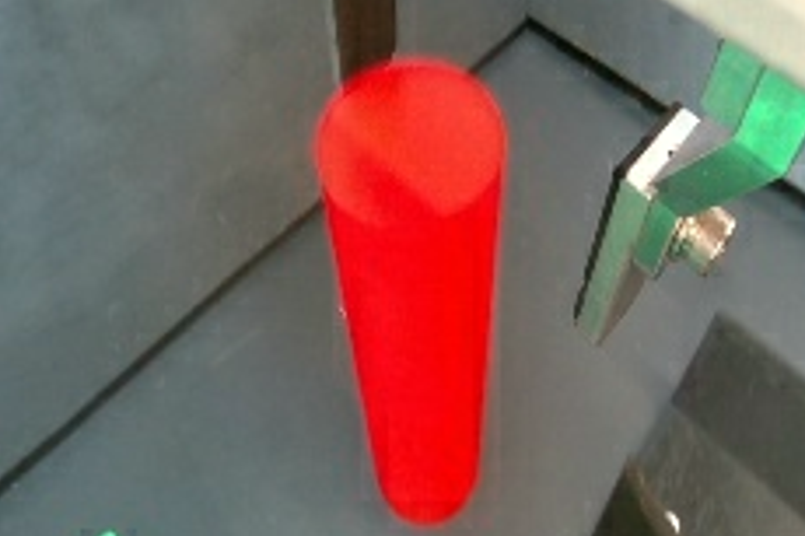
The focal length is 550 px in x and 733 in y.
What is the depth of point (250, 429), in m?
0.271
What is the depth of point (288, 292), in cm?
31.0
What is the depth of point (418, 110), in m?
0.147
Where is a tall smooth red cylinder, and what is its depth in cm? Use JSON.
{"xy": [411, 152], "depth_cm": 14.0}
